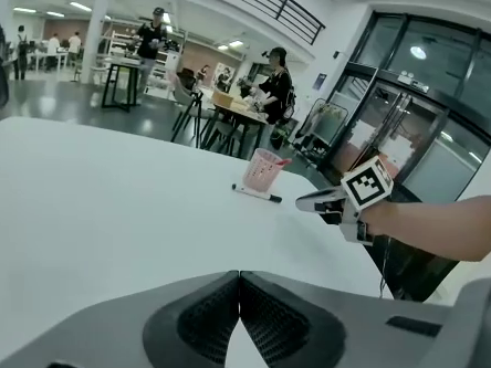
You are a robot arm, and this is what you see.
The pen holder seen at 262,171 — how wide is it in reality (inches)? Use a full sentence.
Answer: The physical width of the pen holder seen at 262,171 comes out to 3.0 in.
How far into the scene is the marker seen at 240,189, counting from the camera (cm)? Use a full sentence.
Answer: The camera is separated from the marker seen at 240,189 by 42.9 cm.
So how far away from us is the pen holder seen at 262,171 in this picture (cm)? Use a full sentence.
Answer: The distance between the lens and the pen holder seen at 262,171 is 42.6 cm.
